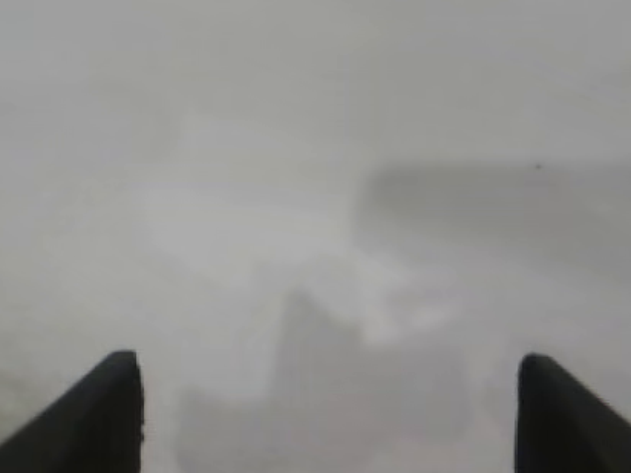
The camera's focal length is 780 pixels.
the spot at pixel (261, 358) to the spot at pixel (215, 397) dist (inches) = 0.7
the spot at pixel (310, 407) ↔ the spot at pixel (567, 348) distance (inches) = 3.0
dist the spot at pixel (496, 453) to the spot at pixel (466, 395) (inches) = 0.7
